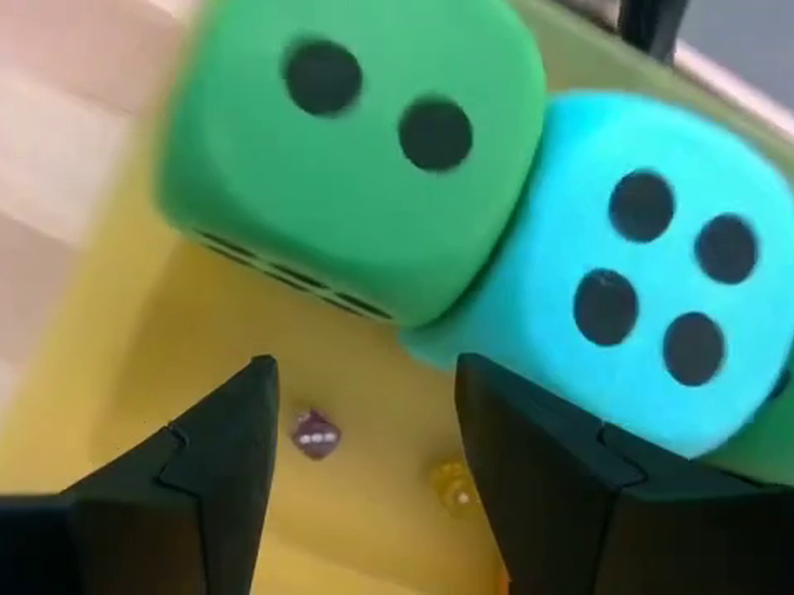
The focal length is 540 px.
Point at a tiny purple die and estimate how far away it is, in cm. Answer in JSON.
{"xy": [315, 437], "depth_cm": 19.1}
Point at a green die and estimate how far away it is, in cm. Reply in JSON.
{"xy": [354, 123], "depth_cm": 11.3}
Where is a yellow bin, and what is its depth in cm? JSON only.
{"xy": [167, 319], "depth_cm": 18.5}
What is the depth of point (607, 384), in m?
0.12
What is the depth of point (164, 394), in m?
0.18
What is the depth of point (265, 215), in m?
0.11
